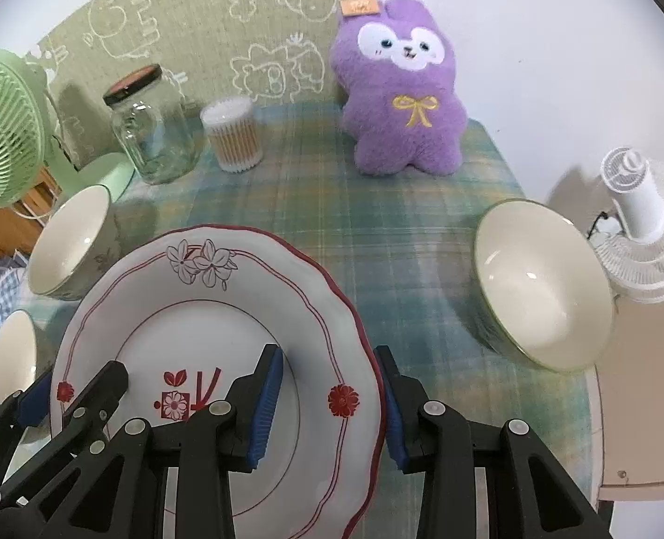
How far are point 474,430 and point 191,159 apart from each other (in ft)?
1.215

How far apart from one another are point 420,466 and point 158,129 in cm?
33.9

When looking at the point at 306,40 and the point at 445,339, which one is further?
the point at 306,40

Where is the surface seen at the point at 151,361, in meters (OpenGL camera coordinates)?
(-0.097, -0.049, -0.127)

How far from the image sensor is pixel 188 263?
0.136 metres

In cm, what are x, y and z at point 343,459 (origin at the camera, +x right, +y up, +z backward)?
(0.4, -6.2, -7.9)

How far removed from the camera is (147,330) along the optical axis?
0.134 meters

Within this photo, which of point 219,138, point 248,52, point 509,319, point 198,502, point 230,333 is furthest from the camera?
point 248,52

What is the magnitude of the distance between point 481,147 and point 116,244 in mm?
427

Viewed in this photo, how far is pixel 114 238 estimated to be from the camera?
203mm

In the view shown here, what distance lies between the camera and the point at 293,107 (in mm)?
354

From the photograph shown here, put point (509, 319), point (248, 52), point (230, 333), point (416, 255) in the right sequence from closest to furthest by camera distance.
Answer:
point (230, 333) < point (509, 319) < point (416, 255) < point (248, 52)

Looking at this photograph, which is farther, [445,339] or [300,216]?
[300,216]

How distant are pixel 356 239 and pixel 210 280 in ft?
0.458

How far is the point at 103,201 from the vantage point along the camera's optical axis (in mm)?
201

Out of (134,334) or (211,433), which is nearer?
(211,433)

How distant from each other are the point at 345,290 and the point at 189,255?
0.121 m

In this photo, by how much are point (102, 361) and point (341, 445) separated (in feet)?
0.447

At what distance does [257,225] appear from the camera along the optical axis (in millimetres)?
257

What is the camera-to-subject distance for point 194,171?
12.14 inches

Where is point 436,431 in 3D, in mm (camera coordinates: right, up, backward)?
(29, -44, -66)

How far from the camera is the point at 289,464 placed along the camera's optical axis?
97 mm

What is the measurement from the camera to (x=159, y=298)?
13.7cm
